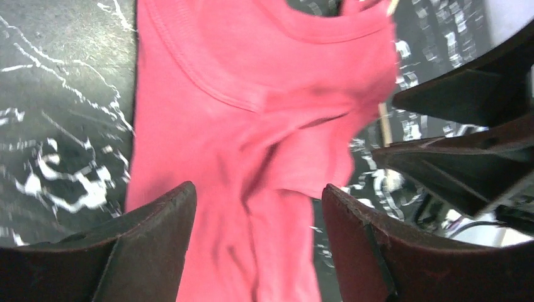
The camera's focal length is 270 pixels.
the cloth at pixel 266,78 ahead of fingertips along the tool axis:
10 cm.
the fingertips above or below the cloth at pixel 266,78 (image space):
Below.
